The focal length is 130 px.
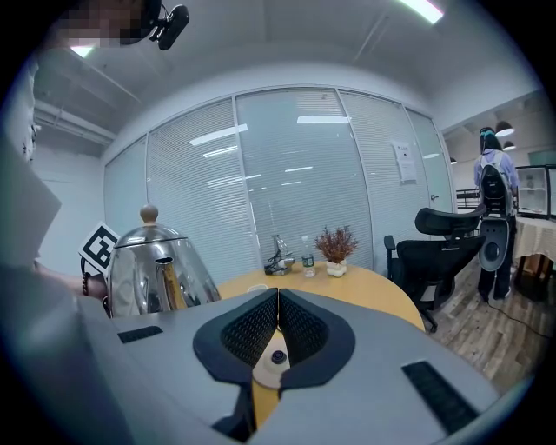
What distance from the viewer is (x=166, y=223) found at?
3.380ft

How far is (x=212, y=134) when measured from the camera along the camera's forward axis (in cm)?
99.7

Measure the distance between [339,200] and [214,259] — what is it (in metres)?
1.21

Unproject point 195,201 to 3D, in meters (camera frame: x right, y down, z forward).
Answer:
(-0.730, -0.201, 1.032)

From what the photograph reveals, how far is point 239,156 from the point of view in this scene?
1.02 meters

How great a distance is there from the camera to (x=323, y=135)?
1.04 metres

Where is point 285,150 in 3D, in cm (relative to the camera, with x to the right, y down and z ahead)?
(5.3, -62.6, 103.6)

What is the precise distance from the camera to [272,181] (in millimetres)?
1052

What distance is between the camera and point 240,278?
2.714 feet

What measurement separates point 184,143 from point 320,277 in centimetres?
159.2

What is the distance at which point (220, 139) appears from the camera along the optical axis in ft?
3.29

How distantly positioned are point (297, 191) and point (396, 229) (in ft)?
3.71

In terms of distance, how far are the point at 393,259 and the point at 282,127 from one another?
1.56 m

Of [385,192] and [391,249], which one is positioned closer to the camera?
[391,249]

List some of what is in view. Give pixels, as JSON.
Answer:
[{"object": "kettle", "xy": [155, 265]}]

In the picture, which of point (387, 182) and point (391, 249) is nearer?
point (391, 249)

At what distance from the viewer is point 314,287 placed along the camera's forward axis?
23.09 inches

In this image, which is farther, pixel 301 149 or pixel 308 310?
pixel 301 149
